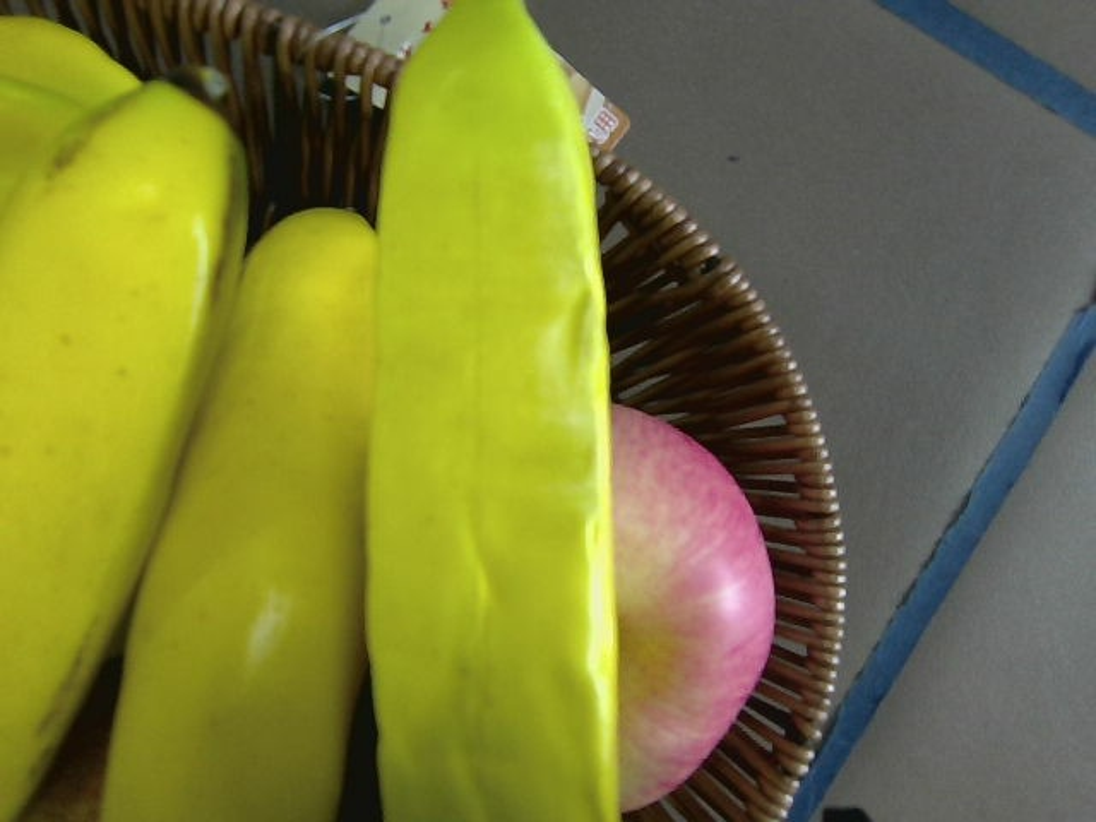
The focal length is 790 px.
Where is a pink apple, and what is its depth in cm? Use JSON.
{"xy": [694, 600], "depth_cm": 13.5}
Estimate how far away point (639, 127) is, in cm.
21.2
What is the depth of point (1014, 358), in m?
0.218
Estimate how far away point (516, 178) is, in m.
0.110
